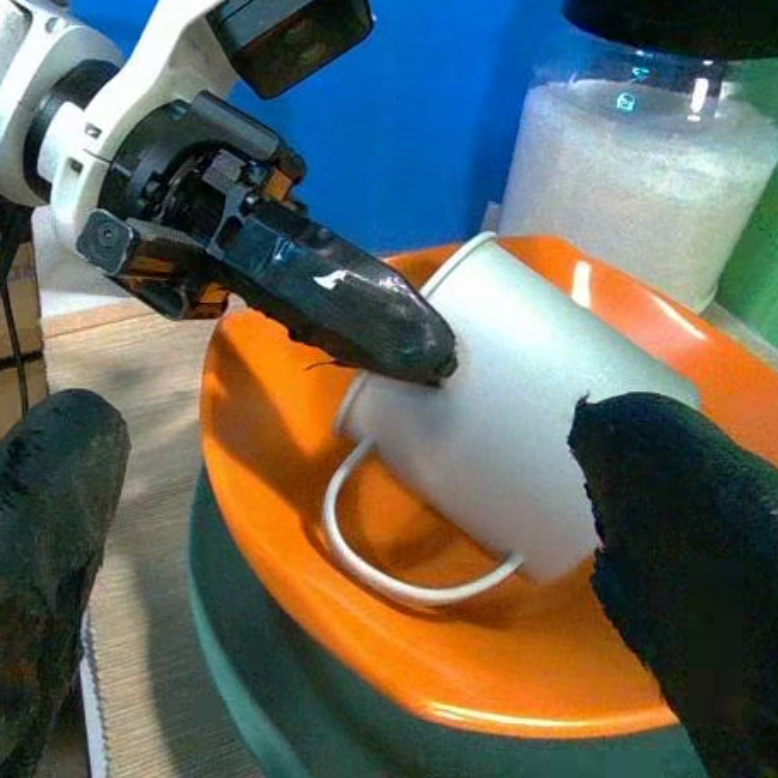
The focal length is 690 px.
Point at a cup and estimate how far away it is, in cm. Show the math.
Position in the image: (477, 443)
Endpoints: (379, 593), (588, 311)
Span in the image = √((588 − 379)² + (593 − 311)²) = 351 px
Actual span ≈ 9.7 cm
Distance = focal length × actual span / span in the image = 690 × 9.7 / 351 = 19.1 cm
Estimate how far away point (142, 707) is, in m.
0.21
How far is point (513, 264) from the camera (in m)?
0.20
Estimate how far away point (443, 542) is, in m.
0.23
